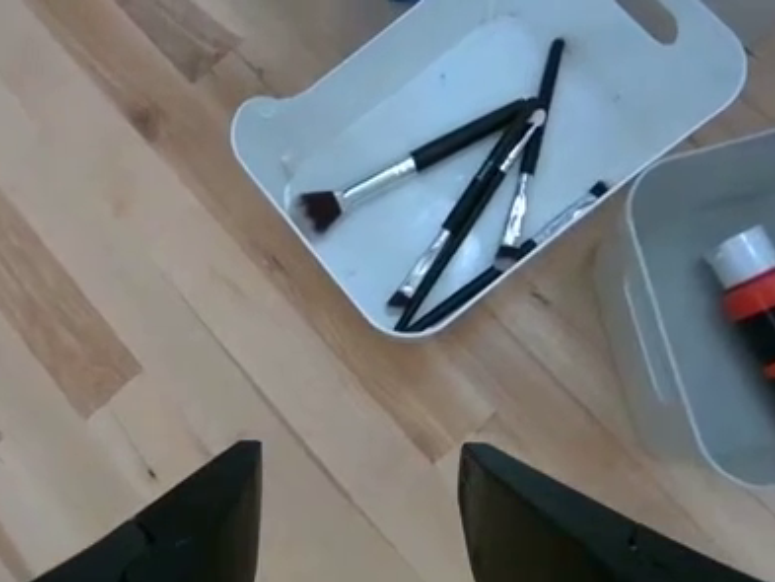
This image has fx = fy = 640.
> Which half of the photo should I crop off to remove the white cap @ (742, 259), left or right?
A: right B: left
A
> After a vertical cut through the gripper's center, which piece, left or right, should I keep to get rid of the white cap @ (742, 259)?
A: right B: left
B
